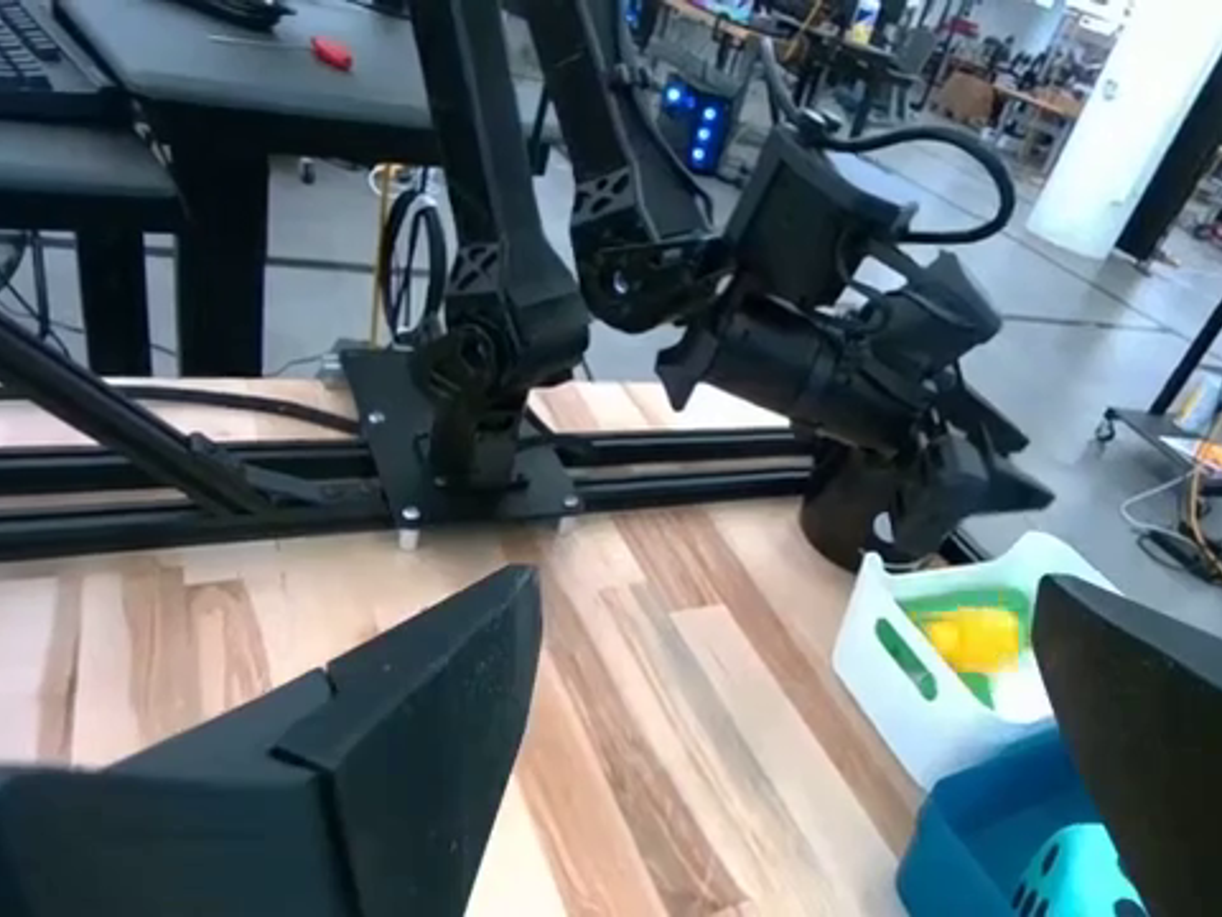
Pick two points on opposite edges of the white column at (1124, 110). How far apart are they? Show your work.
Real size ≈ 54.3 cm
Edges: (1093, 95), (1172, 135)
Size in pixels = √((1172 − 1093)² + (135 − 95)²) = 89 px
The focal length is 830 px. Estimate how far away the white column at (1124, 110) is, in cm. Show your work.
Depth = focal length × real size ÷ size in pixels = 830 × 54.3 ÷ 89 = 506.4 cm
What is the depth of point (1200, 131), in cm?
518.0
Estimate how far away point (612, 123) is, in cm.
41.6
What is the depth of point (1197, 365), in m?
3.491
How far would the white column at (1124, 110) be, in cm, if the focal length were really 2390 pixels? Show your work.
Depth = focal length × real size ÷ size in pixels = 2390 × 54.3 ÷ 89 = 1458.2 cm
